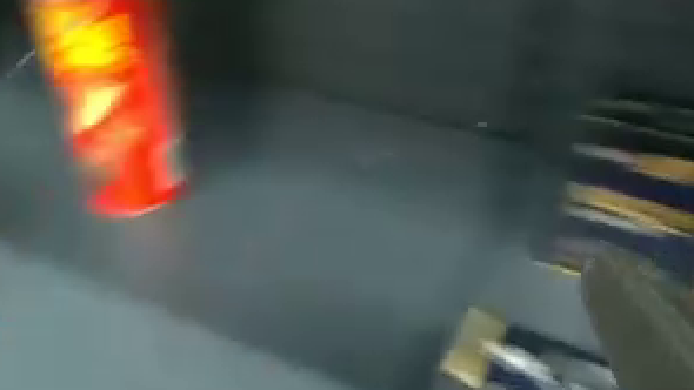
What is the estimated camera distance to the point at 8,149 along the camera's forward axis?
55.6cm

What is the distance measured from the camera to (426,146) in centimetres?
52.4

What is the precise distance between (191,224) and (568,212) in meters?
0.230

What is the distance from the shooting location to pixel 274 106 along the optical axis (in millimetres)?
550

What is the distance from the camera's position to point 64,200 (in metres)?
0.512

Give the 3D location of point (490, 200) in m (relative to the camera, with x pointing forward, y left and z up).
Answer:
(0.516, -0.091, -0.005)

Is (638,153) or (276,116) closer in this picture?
(638,153)

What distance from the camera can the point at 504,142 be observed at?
1.655 ft

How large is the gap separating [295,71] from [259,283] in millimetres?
154

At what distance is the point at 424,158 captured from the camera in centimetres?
52.9

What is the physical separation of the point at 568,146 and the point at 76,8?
0.977 ft

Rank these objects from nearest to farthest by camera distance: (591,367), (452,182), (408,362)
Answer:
(591,367) < (408,362) < (452,182)

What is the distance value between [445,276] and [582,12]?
160mm

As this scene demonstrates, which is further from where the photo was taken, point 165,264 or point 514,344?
point 165,264

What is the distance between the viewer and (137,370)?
1.334 feet

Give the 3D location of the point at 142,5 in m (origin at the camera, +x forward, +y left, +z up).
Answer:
(0.434, 0.115, 0.106)

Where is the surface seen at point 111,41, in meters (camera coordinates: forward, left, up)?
(0.431, 0.132, 0.087)

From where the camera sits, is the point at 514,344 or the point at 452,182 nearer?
the point at 514,344

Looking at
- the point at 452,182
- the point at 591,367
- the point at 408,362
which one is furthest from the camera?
the point at 452,182

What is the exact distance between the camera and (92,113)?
460mm

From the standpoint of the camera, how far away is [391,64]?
50.1 centimetres

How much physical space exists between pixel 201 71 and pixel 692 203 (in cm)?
32.6
